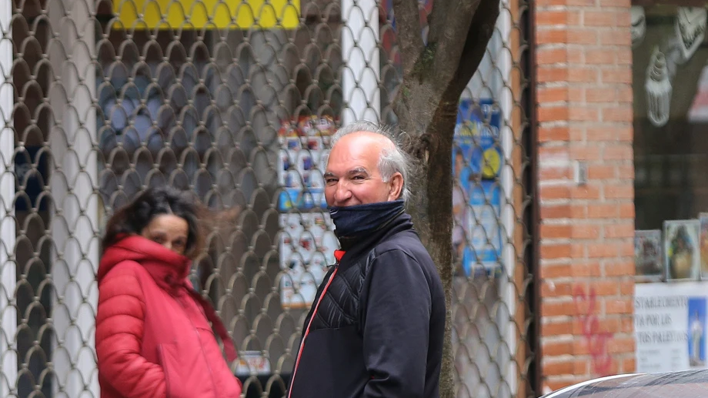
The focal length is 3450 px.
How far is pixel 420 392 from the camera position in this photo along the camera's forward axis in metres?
9.52

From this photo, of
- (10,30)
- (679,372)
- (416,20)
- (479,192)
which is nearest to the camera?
(679,372)

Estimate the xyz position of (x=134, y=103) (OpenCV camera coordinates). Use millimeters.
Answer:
(-1010, -439, 15889)

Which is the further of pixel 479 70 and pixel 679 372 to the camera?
pixel 479 70

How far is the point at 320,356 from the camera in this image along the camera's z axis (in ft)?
32.3

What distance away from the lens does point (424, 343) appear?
9.60m

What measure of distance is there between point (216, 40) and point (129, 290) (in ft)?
13.0

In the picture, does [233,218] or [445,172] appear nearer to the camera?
[445,172]

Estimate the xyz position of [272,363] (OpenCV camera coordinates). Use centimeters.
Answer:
(-40, 80, 1673)

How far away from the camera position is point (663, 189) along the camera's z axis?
64.1ft

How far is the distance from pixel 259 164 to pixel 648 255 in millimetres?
3449

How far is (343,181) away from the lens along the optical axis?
10.1 meters

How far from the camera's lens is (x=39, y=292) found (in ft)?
49.9

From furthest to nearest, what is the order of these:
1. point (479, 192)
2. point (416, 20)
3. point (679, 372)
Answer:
point (479, 192)
point (416, 20)
point (679, 372)

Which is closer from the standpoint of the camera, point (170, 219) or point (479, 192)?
point (170, 219)

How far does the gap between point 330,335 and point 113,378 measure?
2.70 metres

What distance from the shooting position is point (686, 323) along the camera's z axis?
19379 mm

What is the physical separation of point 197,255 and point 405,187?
2692mm

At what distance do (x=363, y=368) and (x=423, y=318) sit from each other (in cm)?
26

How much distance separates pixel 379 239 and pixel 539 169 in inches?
321

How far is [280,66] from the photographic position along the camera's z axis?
659 inches

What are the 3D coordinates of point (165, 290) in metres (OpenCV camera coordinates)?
(-0.70, 0.34, 12.80)

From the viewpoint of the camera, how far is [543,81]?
59.5 ft
